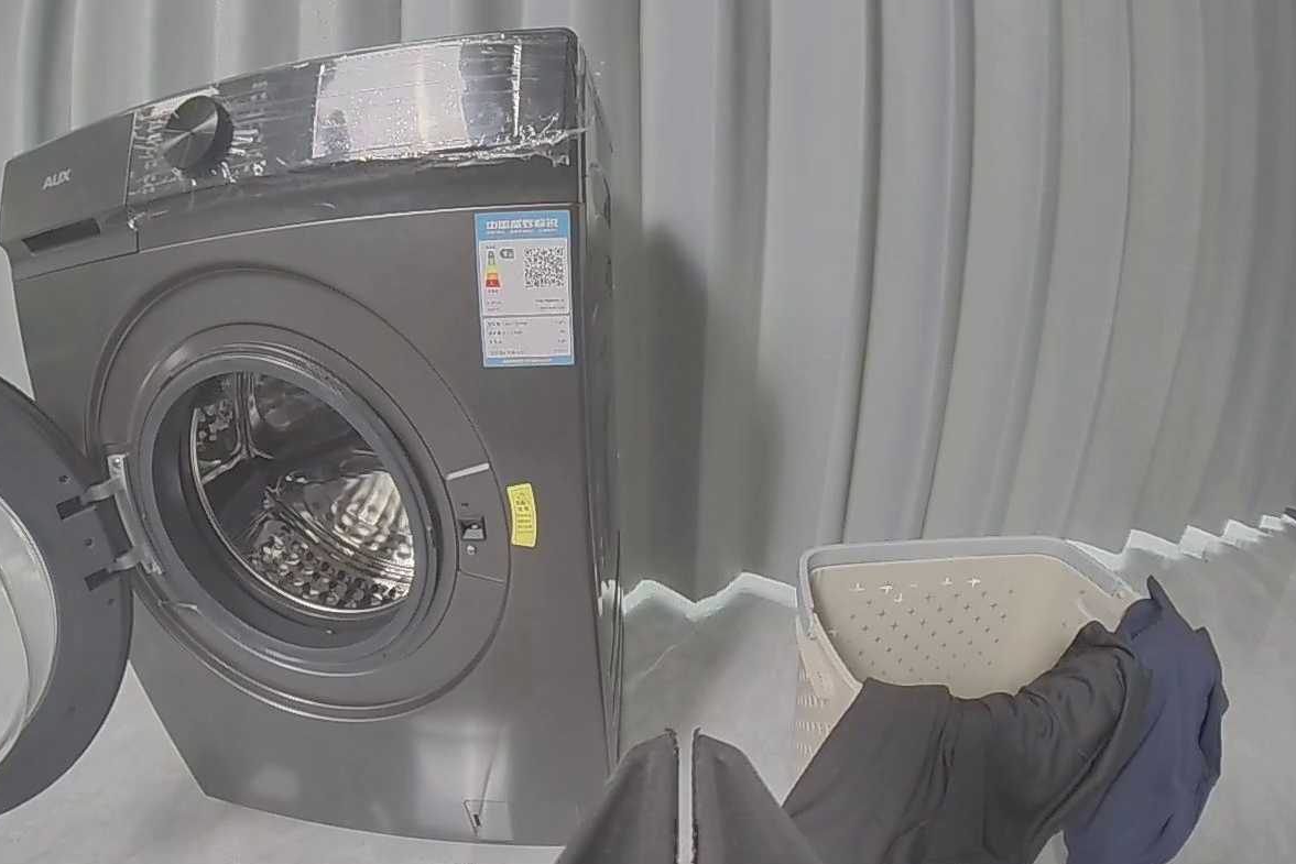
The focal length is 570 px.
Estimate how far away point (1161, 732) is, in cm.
40.0
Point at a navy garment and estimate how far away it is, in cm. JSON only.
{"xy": [1146, 812], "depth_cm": 41.3}
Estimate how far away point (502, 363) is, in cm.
41.0
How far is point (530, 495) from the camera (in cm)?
44.6
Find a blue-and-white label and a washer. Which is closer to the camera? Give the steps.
Blue-and-white label: at (522, 249), depth ≈ 38.2 cm
Washer: at (302, 472), depth ≈ 75.6 cm
Comparison: 38.2 < 75.6
Answer: blue-and-white label
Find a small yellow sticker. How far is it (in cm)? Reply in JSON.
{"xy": [522, 490], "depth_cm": 44.4}
